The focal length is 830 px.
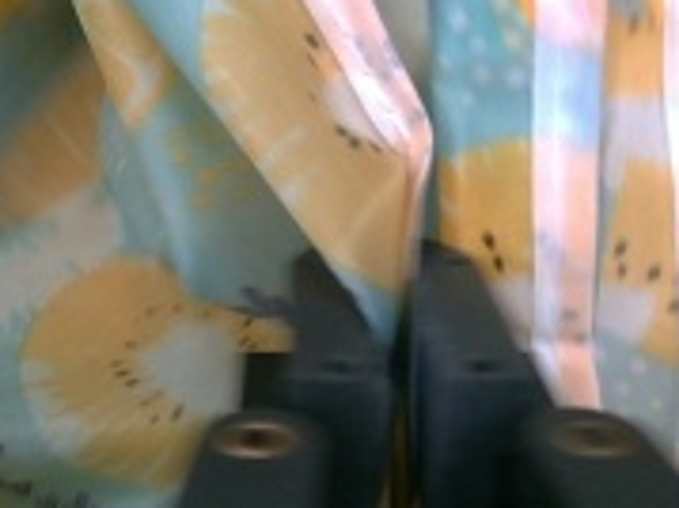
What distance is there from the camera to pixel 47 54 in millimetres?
138

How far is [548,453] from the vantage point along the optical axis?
0.07 metres

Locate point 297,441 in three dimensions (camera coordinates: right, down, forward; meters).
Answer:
(-0.004, 0.016, 0.070)

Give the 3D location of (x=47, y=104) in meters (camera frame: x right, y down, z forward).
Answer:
(-0.050, -0.026, 0.139)

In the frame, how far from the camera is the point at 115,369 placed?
115mm

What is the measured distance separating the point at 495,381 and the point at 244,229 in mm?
38

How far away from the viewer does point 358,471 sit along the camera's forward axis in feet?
0.26

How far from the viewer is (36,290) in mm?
124

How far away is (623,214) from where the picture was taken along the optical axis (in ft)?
0.39

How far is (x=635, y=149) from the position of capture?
123mm

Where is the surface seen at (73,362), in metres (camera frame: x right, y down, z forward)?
(-0.041, 0.017, 0.126)

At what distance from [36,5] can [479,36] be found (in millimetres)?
78

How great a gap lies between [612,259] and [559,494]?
0.177 feet

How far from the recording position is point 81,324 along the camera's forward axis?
0.424 ft

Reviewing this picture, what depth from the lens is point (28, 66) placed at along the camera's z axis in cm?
13.7

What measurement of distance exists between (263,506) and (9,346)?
0.266 ft
